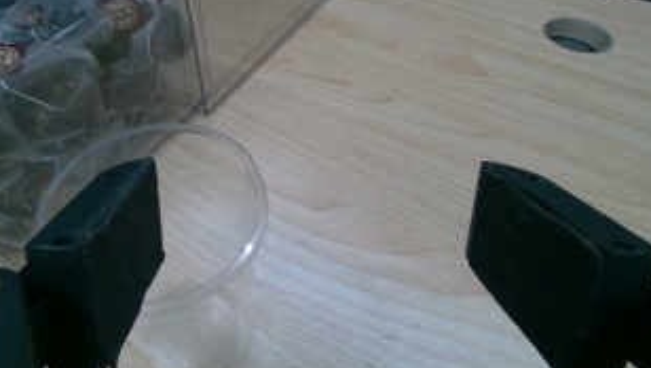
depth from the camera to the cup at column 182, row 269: 8.8 inches.
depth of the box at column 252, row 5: 11.4 inches.
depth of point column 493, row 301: 8.9 inches.
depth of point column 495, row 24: 15.1 inches.
